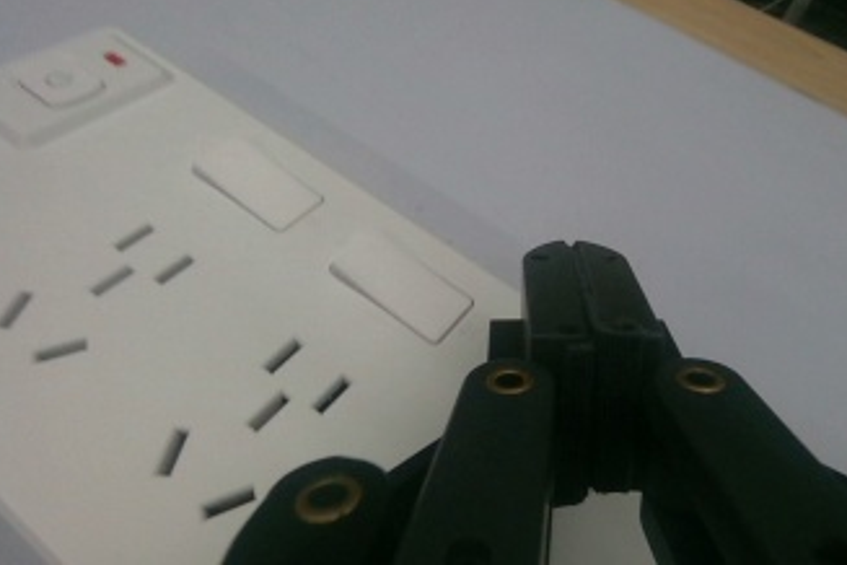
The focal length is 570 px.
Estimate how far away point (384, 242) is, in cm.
12.5
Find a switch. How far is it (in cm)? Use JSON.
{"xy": [60, 79], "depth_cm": 13.8}
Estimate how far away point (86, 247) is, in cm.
11.5
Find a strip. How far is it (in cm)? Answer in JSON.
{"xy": [154, 333], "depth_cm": 10.6}
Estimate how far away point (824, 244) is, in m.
0.183
